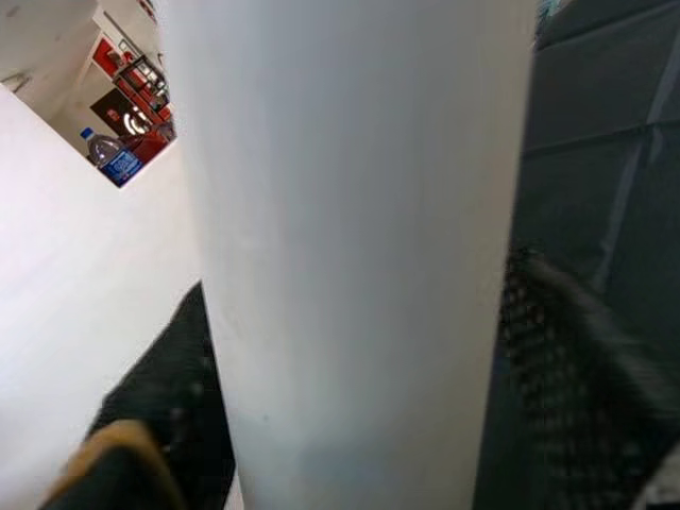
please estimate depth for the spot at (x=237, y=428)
61 millimetres

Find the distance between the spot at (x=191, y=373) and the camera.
61 millimetres

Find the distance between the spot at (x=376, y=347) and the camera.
52 millimetres

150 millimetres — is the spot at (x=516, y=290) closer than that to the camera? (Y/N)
Y

